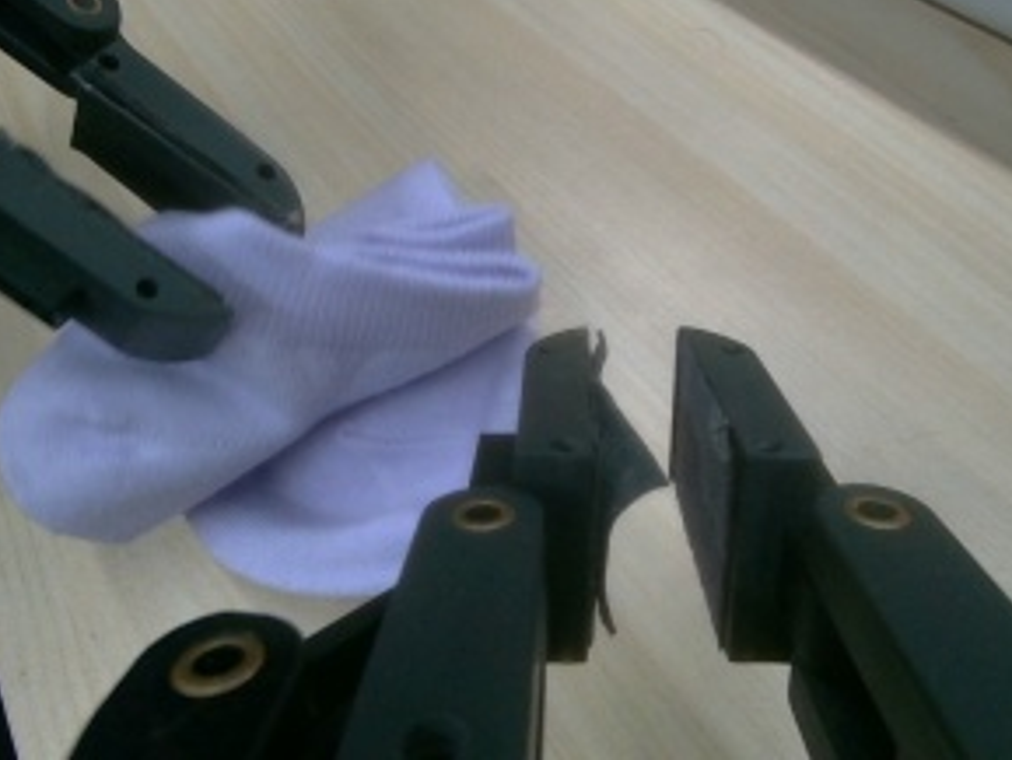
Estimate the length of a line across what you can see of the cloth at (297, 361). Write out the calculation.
True span ≈ 9.4 cm
Edge pixels: (164, 521), (448, 183)
Span in pixels = √((448 − 164)² + (521 − 183)²) = 441 px
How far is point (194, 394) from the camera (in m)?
0.133
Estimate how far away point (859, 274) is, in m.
0.161
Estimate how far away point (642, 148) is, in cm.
18.9
